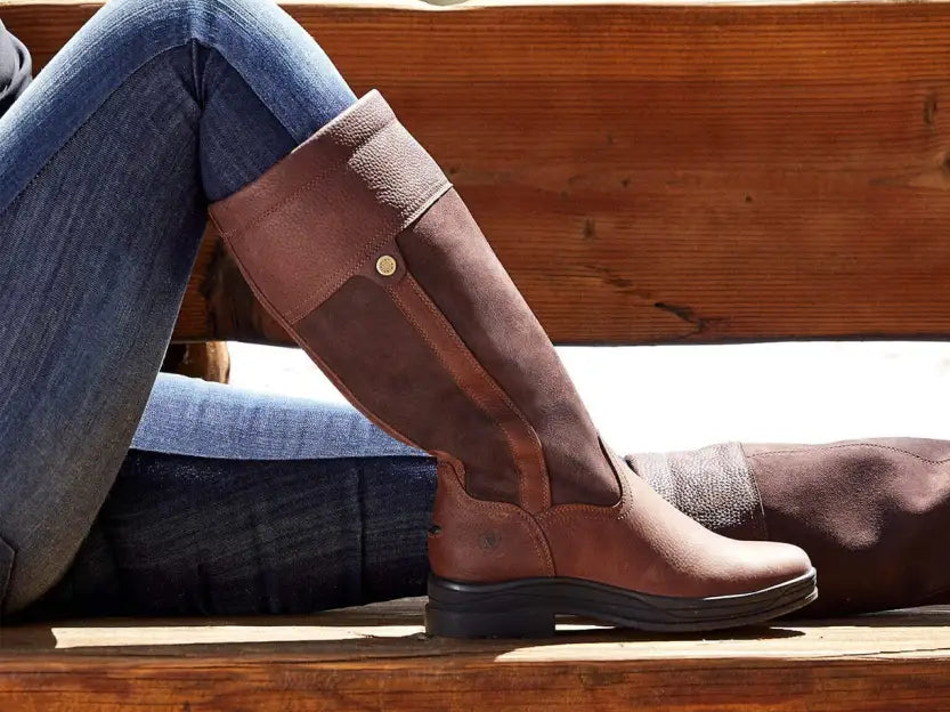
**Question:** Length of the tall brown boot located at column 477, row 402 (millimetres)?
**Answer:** Estimated 434 millimetres.

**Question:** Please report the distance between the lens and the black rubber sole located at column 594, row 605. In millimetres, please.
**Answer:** Depth: 1746 millimetres.

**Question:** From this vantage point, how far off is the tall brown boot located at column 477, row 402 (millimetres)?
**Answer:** 1729 millimetres.

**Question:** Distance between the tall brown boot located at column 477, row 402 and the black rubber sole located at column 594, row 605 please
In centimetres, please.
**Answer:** 17.0 centimetres

